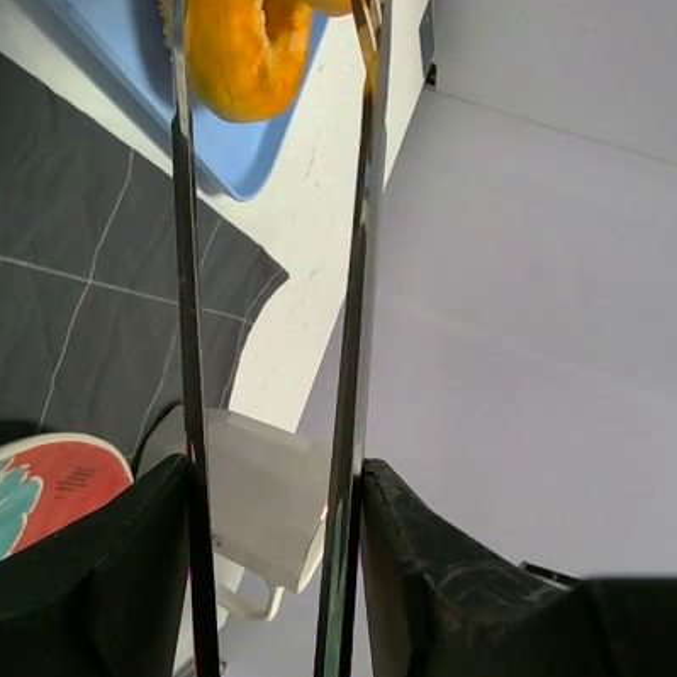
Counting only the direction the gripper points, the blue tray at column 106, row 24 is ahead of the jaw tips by 15.0 centimetres.
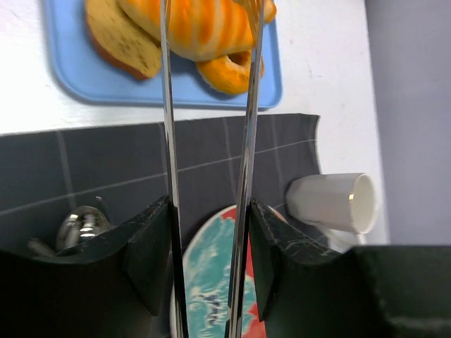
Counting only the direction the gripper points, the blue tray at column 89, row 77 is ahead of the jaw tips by 14.7 centimetres.
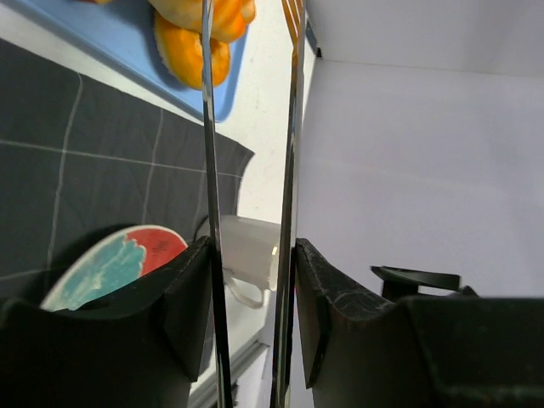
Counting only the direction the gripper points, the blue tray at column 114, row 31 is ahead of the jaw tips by 18.2 centimetres.
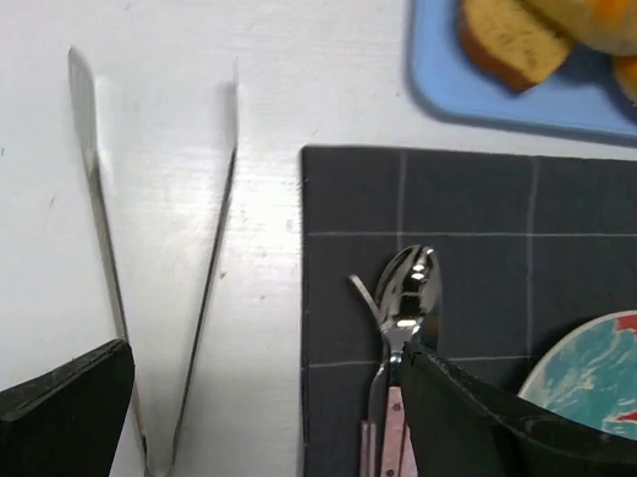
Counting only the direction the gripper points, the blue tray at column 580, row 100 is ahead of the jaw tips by 24.8 centimetres.
